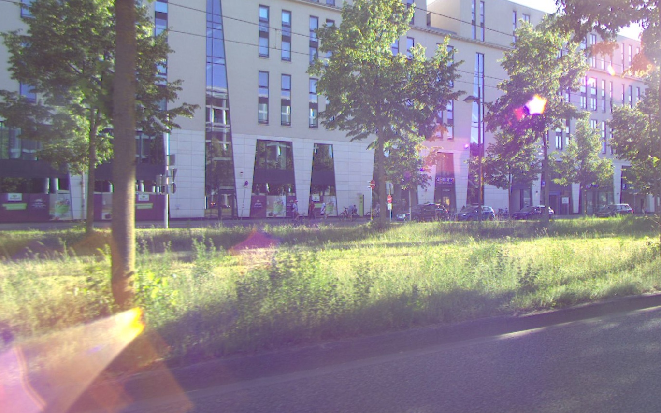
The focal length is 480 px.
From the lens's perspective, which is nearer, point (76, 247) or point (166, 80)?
point (76, 247)

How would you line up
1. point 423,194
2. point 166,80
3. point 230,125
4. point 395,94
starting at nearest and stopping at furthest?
point 166,80 < point 395,94 < point 230,125 < point 423,194

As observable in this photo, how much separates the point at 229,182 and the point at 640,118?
31.6 m

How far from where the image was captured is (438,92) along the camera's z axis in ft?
63.5

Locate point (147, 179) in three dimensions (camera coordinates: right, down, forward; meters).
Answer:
(-14.40, -2.06, 39.13)

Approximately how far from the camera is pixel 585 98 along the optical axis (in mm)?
62793

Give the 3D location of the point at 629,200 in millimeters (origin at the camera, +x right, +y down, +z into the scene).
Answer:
(47968, -918, 72288)

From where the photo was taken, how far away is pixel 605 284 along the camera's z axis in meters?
6.39

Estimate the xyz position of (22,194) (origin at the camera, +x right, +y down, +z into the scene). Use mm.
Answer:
(-21582, -874, 35669)

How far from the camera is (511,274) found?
6.99 m

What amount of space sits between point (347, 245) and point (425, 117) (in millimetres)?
9193

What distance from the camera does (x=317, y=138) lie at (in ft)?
149

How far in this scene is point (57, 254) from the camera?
36.5 feet

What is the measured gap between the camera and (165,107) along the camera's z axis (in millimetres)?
15814

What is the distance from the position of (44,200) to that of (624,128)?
131ft

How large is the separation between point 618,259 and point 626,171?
45947 mm

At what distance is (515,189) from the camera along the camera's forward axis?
57805mm

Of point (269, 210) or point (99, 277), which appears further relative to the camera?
point (269, 210)

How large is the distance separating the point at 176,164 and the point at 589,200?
5430 centimetres

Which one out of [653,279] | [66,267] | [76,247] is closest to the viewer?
[653,279]

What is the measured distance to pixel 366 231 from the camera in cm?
1700

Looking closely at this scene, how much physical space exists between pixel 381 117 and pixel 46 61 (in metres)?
11.3

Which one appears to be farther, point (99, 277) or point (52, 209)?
point (52, 209)
